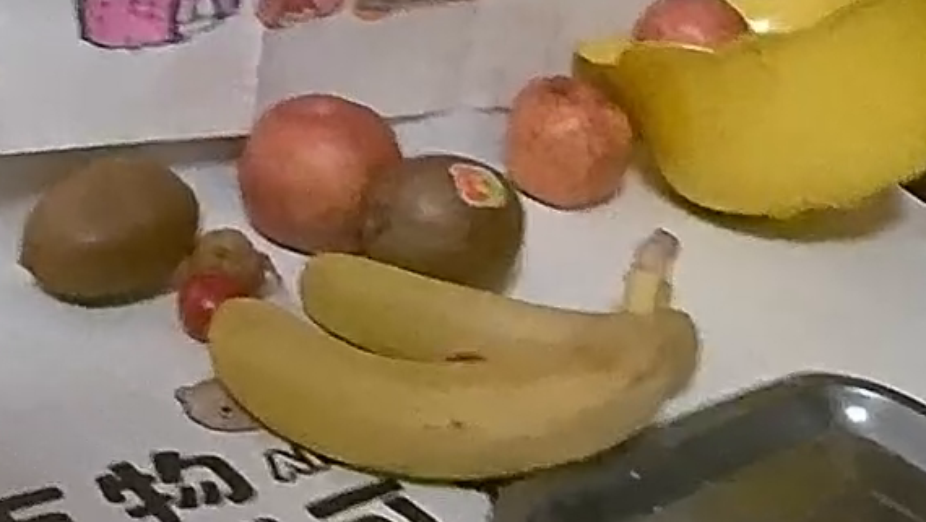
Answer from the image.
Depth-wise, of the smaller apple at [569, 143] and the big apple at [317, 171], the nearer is the big apple.
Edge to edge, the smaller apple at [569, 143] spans 2.4in.
